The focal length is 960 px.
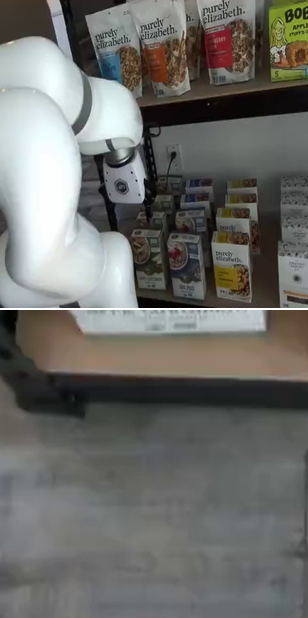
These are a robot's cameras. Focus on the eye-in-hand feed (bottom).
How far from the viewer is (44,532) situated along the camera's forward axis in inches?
29.18

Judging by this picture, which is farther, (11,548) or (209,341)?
(11,548)

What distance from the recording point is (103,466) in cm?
74.5

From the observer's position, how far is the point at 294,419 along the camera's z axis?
72.6cm

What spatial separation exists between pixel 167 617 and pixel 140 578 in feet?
0.116

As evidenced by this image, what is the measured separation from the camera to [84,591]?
2.378ft

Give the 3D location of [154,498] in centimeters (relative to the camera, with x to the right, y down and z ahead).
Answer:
(0.0, 2.6, 73.2)

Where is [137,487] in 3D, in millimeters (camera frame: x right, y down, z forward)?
(-13, 18, 736)

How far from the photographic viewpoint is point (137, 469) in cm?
74.0

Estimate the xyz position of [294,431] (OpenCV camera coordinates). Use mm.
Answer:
(105, -25, 724)

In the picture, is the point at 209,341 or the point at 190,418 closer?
the point at 209,341

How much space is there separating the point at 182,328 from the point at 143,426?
11.5 centimetres

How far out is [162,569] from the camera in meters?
0.718

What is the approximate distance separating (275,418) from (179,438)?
0.245ft

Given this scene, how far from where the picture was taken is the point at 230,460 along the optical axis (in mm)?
728

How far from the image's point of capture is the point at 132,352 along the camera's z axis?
67.5 cm

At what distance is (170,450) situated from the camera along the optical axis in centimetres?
73.8

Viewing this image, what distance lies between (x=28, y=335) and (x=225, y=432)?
0.521 ft

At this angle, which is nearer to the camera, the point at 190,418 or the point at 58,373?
the point at 58,373

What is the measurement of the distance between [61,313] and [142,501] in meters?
0.148

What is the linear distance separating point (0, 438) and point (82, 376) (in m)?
0.113
